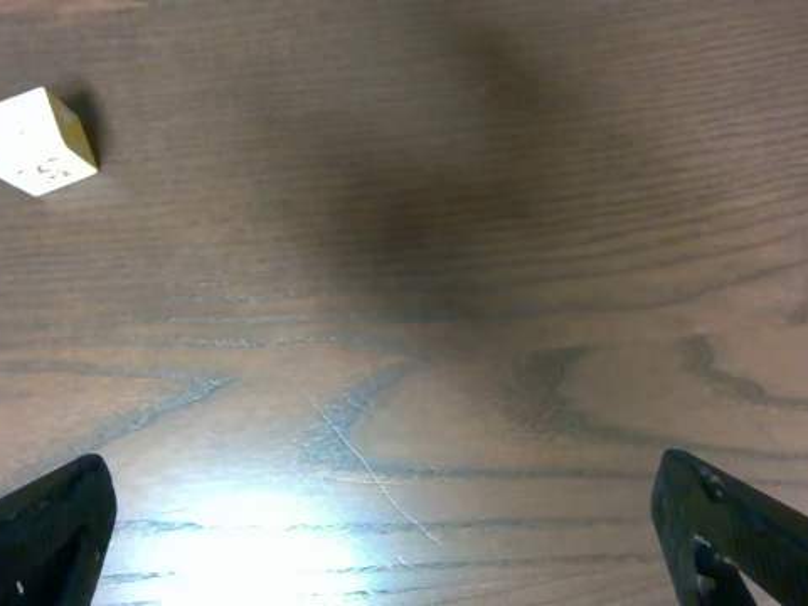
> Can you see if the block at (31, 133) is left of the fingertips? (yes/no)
yes
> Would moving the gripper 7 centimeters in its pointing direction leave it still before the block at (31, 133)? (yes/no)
yes
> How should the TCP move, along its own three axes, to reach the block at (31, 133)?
13.9 centimeters to the left; 4.2 centimeters up; 15.4 centimeters forward
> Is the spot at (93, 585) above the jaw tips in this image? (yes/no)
no
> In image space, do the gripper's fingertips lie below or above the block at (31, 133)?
below
